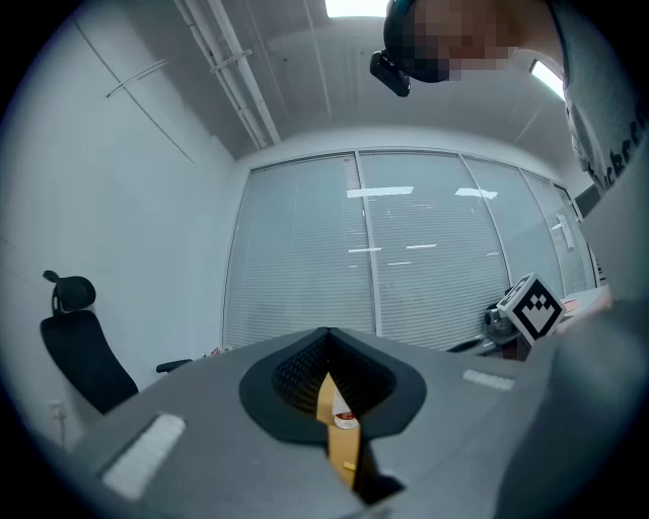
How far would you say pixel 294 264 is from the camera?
1.000m

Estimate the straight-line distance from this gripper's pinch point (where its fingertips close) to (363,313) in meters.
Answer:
0.820

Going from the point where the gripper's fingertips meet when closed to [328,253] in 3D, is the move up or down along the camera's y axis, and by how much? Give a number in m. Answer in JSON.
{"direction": "up", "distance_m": 0.079}

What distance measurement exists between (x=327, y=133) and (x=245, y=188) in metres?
0.991

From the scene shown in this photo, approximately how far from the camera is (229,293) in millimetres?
1007

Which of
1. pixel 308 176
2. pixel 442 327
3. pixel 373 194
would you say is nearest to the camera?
pixel 442 327

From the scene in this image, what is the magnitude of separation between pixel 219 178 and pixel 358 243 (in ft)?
4.711

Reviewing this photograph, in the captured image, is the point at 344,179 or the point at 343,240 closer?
the point at 343,240

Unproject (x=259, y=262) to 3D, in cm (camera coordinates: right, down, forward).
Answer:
(-47.7, 3.0, 104.2)

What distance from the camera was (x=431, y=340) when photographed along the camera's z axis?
0.742 meters

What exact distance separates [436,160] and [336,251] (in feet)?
4.223

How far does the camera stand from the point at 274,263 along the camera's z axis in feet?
3.355

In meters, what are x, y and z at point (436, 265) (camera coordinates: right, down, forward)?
(0.713, 0.047, 0.860)

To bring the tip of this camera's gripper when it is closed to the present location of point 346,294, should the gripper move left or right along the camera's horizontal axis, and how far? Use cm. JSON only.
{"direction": "right", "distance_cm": 11.5}

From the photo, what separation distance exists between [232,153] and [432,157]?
2058 mm

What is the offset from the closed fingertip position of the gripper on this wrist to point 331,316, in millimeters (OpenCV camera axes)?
(23, 298, 765)

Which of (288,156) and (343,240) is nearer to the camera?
(343,240)

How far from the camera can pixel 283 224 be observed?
1.099 meters

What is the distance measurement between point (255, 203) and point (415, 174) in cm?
136.6

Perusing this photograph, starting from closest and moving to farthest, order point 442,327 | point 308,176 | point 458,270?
point 442,327, point 458,270, point 308,176

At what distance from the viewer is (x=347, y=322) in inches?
33.52

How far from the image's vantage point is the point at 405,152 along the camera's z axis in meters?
1.144

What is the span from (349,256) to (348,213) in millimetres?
321

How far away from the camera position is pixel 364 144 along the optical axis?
1.207 metres

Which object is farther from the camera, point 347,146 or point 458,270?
point 347,146

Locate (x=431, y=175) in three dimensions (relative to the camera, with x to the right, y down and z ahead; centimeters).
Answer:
(88.7, -69.1, 104.5)

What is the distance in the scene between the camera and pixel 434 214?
3.120 feet
